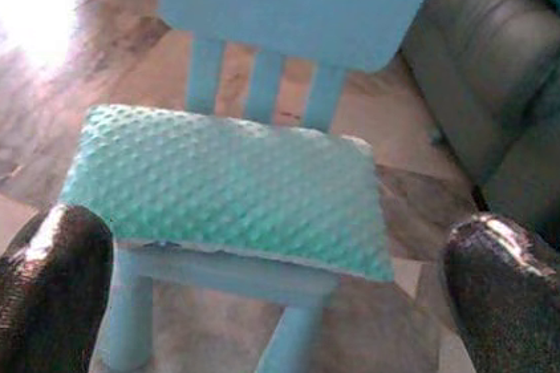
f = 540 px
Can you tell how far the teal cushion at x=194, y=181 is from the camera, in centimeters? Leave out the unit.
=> 68
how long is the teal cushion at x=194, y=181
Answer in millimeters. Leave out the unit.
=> 405
